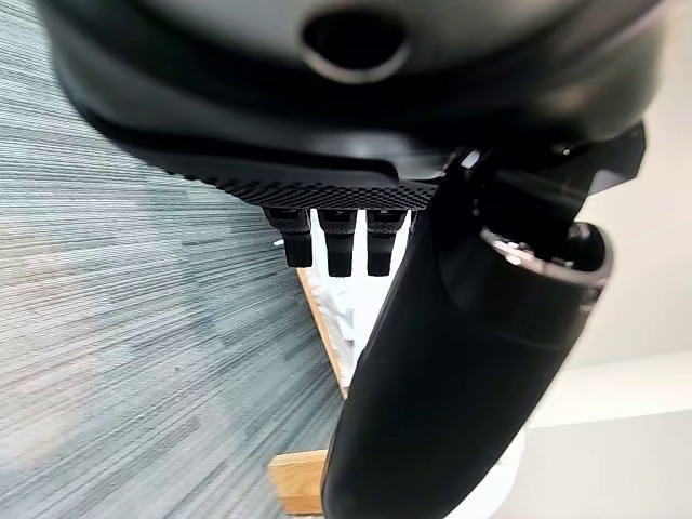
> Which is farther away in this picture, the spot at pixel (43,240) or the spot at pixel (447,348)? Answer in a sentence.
The spot at pixel (43,240), it's more distant.
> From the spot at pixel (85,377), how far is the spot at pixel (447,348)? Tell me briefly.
Around 72.5 centimeters, point to point.
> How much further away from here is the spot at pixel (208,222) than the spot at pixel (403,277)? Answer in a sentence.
I'd say 83.2 centimeters.
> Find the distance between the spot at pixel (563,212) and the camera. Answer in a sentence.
I'd estimate 6.1 centimeters.
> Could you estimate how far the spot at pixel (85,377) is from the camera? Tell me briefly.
Approximately 56.6 centimeters.
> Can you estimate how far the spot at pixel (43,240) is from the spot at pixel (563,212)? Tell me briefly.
Straight line: 78.3 centimeters.
